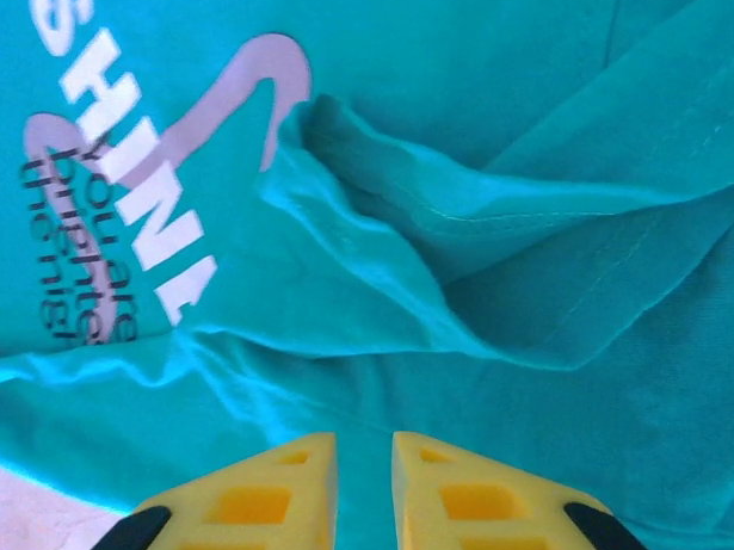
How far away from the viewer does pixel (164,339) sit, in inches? around 6.6 in
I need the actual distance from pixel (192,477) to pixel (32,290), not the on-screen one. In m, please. around 0.109 m
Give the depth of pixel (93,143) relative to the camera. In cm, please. around 16.9 cm
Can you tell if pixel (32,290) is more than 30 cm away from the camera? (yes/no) no
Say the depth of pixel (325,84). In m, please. around 0.128 m
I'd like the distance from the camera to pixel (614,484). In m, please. around 0.112 m
